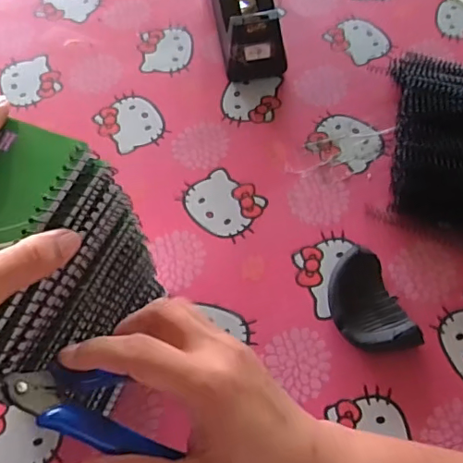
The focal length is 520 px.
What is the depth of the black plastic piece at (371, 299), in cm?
50.2
